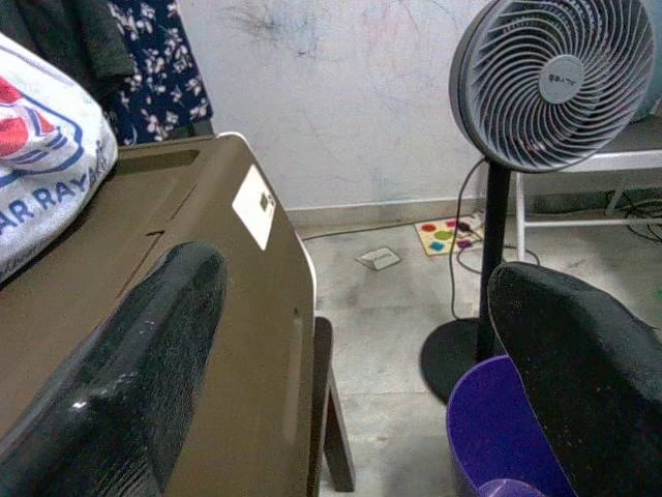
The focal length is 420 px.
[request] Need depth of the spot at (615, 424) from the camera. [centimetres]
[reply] 6.2 cm
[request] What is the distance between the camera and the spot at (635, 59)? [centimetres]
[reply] 55.6 cm
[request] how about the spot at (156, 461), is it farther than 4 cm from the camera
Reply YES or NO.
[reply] YES
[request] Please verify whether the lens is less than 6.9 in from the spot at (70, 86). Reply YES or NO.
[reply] NO
